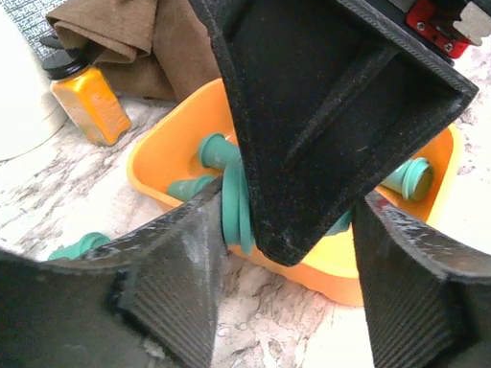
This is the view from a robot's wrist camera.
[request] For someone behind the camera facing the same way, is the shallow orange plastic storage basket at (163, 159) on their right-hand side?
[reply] no
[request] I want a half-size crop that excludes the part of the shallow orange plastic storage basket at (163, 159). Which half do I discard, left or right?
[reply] left
